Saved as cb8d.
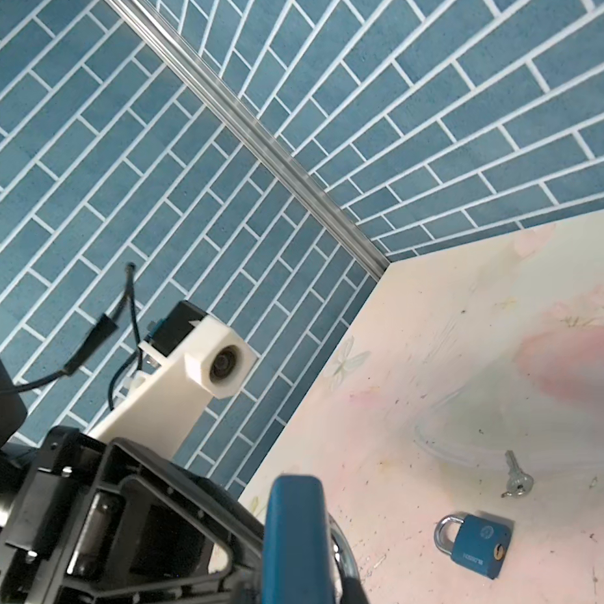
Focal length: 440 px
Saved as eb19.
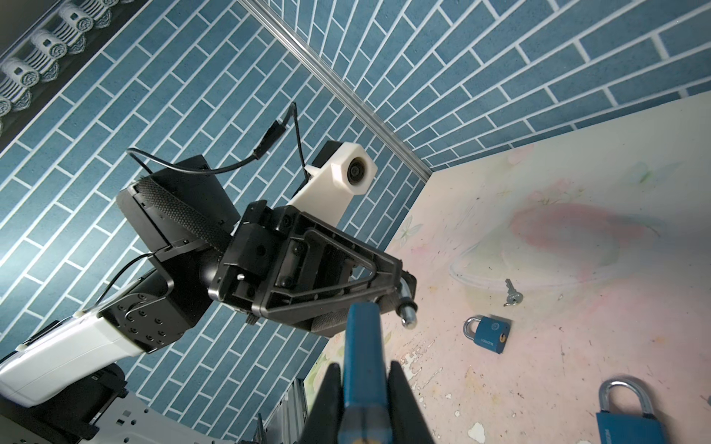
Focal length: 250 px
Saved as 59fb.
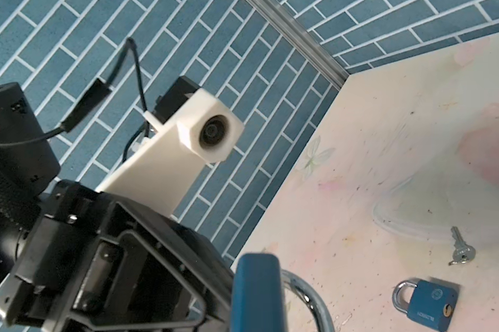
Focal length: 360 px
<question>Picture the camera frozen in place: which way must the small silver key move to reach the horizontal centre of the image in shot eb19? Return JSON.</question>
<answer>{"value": "left"}</answer>
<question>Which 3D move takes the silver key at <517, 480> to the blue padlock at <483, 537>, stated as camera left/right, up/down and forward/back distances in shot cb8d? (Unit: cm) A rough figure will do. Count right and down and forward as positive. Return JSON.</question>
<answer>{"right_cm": -4, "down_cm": 3, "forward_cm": -2}</answer>
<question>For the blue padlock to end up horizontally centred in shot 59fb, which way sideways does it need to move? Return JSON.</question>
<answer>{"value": "left"}</answer>
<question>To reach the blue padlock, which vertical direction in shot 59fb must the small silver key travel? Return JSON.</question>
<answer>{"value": "down"}</answer>
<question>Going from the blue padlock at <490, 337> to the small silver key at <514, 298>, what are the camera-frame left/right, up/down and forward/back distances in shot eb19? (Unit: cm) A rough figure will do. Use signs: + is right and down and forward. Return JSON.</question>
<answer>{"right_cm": 4, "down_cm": -4, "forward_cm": 2}</answer>
